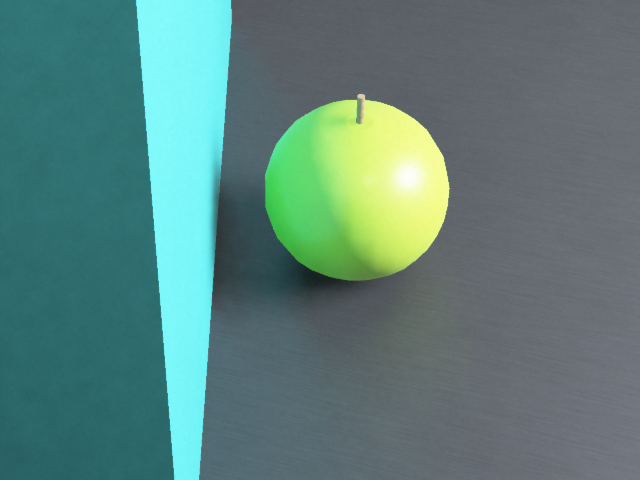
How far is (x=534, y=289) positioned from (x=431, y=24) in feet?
0.545

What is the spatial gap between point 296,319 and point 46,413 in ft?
0.522

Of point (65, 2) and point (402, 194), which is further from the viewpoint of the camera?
point (402, 194)

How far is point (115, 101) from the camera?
239 mm

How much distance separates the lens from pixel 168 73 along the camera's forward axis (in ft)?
0.937

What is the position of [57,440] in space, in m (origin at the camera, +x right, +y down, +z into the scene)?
(-0.059, 0.045, 0.301)

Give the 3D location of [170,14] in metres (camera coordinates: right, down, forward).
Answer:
(-0.032, -0.048, 0.289)

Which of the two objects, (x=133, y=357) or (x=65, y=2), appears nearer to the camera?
(x=65, y=2)

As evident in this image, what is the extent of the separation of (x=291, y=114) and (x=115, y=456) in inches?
9.75

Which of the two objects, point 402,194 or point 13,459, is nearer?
point 13,459

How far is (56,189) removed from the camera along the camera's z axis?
25.2 centimetres

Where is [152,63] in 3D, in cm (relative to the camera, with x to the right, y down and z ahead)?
(-3.1, -3.3, 25.3)

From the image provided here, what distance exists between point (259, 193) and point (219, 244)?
0.102 ft

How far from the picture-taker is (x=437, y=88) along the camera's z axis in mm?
544

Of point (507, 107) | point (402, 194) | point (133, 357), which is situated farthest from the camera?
point (507, 107)

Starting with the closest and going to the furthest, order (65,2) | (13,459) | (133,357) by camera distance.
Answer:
(65,2), (133,357), (13,459)

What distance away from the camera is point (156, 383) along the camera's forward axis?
0.946 ft

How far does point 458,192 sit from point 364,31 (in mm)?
111

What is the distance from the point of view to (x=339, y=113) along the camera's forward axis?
0.436 metres

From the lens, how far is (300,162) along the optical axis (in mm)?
428

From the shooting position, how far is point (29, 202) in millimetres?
255

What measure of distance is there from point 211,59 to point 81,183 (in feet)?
0.631

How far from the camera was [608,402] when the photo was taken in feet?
1.378
